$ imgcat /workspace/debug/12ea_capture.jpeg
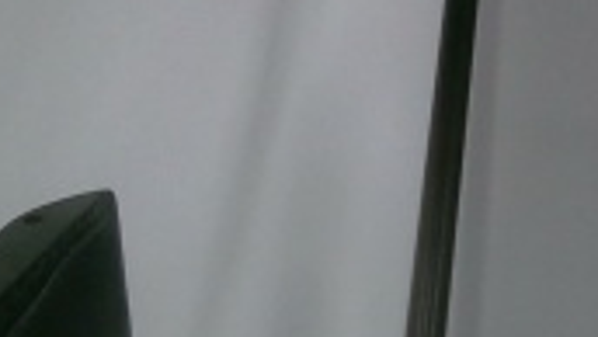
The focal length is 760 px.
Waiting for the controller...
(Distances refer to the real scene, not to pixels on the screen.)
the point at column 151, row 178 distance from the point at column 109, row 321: 3.7 inches
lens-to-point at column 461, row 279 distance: 6.9 inches
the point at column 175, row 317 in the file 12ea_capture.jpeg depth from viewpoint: 6.9 inches
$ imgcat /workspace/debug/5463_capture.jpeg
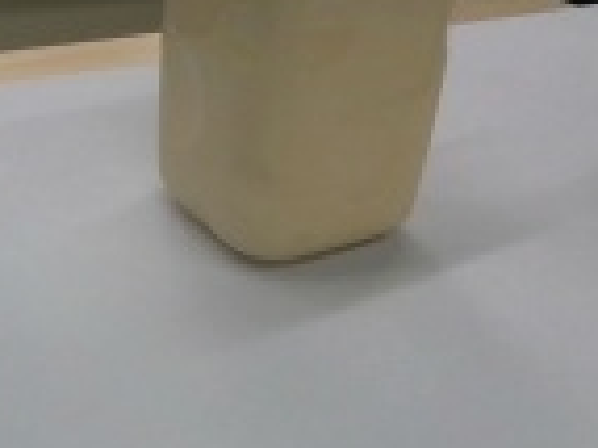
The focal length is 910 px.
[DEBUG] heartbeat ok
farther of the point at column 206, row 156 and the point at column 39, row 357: the point at column 206, row 156
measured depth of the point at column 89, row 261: 12.4 inches
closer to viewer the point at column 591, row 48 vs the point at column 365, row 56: the point at column 365, row 56
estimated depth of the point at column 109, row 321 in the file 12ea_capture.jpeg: 3.6 inches
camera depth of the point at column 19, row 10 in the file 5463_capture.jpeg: 60.5 inches
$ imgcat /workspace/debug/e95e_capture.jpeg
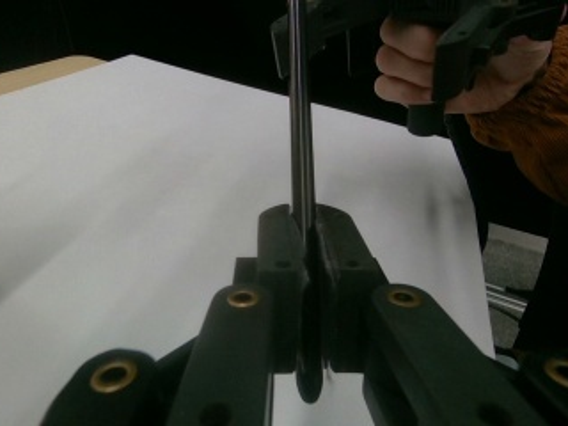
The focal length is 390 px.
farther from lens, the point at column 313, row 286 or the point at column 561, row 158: the point at column 561, row 158
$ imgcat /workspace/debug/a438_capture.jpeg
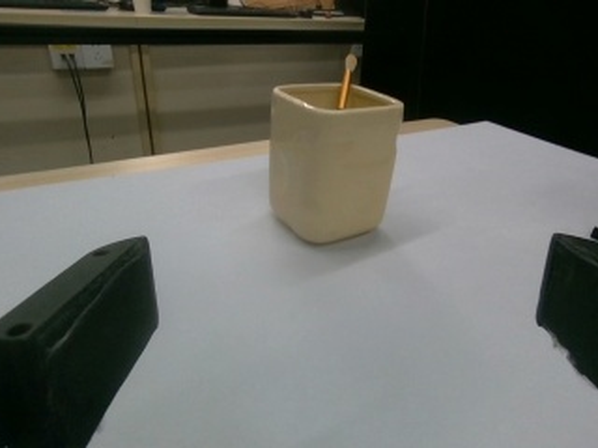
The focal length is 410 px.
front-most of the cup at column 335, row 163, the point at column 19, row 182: the cup at column 335, row 163
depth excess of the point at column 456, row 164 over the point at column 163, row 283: 8.7 inches
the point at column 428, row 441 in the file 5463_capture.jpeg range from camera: 10.1 inches
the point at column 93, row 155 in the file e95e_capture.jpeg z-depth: 13.0 inches
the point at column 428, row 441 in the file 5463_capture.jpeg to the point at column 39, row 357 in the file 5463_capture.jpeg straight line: 4.6 inches
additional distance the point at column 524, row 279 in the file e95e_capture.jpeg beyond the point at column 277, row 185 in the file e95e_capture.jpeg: 41.0 inches
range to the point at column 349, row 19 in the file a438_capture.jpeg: 63.1 inches
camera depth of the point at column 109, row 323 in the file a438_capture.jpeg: 2.7 inches
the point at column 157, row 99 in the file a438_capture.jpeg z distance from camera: 55.8 inches
